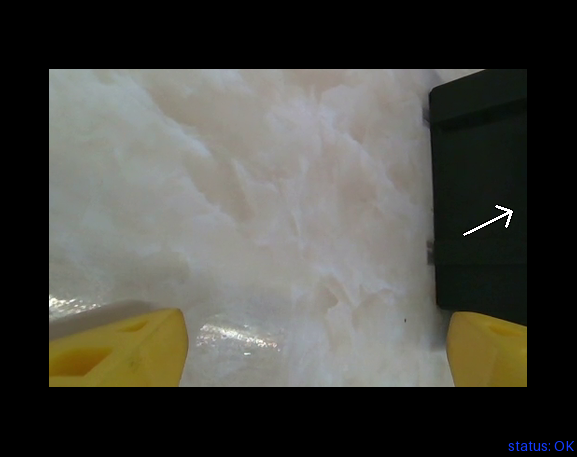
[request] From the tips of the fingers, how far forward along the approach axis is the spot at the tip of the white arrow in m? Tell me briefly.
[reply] 0.103m from the fingertips.
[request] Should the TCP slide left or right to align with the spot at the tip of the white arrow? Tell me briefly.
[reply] right
